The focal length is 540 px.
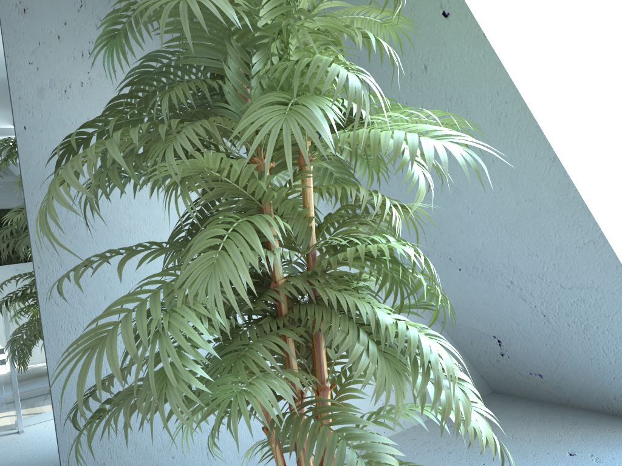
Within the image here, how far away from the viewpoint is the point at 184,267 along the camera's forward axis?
2.98ft

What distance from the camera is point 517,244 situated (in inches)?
82.1

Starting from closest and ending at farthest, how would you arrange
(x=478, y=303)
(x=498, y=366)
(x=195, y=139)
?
(x=195, y=139) < (x=478, y=303) < (x=498, y=366)

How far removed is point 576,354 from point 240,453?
150cm

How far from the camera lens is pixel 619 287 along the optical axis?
1923mm

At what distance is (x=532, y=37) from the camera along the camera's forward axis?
1.67 m

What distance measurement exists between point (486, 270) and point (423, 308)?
1.16 m

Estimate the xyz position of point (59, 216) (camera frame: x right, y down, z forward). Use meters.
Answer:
(-0.90, -0.06, 1.92)

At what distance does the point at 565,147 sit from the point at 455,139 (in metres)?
1.06

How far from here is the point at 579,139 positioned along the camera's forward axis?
1763mm

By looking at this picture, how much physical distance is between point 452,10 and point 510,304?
1.36m

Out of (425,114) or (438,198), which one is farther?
(438,198)

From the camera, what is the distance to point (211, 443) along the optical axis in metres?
1.28

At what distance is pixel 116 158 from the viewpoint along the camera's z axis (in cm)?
86

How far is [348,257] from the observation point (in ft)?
3.34

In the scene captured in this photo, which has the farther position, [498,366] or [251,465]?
[498,366]

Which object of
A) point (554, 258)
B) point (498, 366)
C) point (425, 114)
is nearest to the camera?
point (425, 114)

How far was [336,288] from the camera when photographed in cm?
108

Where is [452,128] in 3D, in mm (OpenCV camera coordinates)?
(350, -260, 1337)

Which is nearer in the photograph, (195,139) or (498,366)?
(195,139)

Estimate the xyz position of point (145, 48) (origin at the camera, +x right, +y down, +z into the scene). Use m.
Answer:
(-0.66, -0.73, 2.15)

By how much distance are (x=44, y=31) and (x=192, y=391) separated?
4.96 ft

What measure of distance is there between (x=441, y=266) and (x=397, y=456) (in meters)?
0.88
